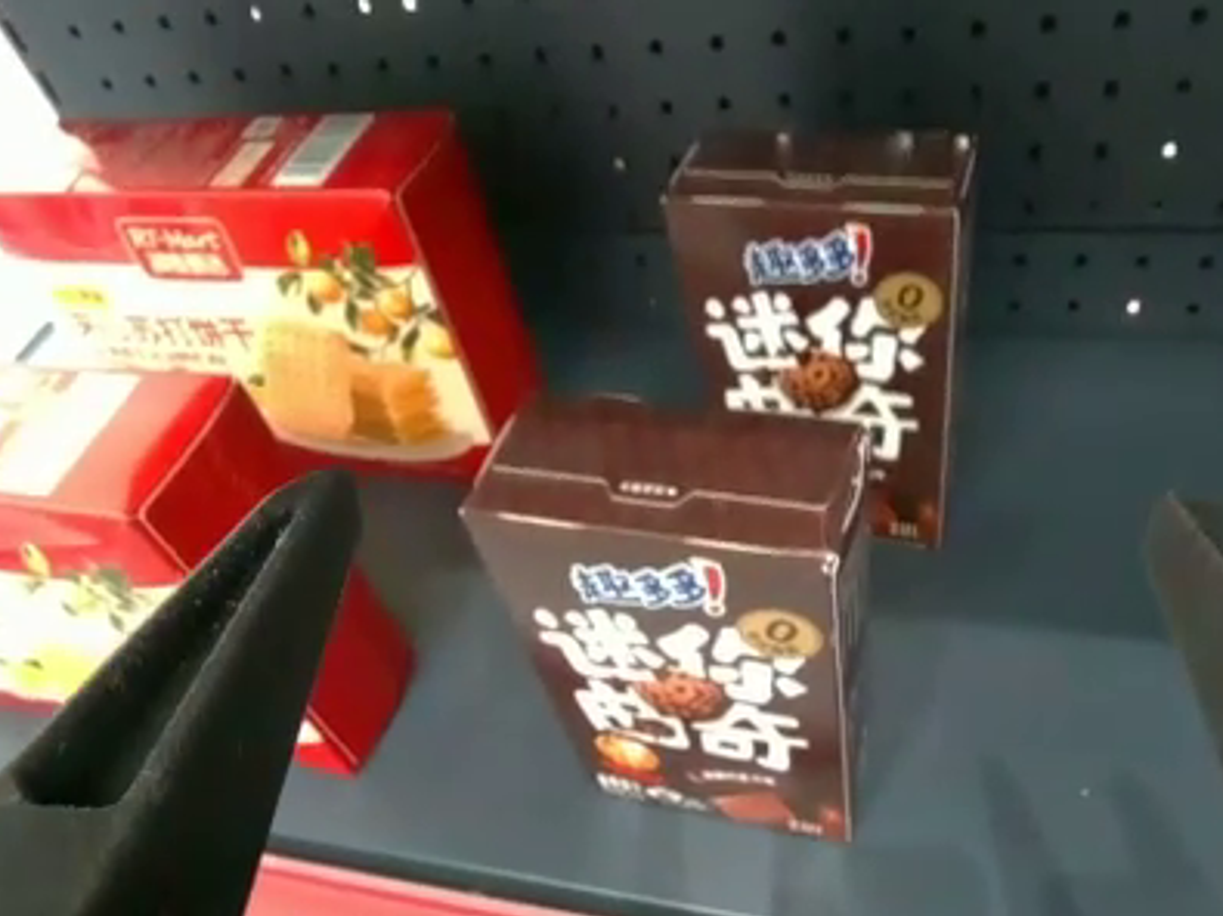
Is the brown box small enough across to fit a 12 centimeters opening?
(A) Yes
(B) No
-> (A)
